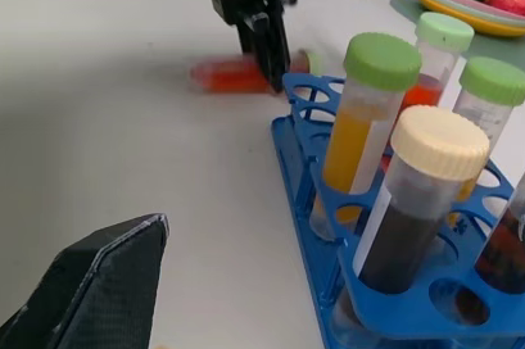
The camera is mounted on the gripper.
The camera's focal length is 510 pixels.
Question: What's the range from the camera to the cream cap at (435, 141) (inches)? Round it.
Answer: 7 inches.

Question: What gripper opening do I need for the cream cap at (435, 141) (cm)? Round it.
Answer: 3 centimeters.

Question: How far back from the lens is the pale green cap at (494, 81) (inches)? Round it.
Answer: 10 inches.

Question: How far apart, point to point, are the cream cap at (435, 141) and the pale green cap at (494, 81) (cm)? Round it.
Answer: 10 centimeters.

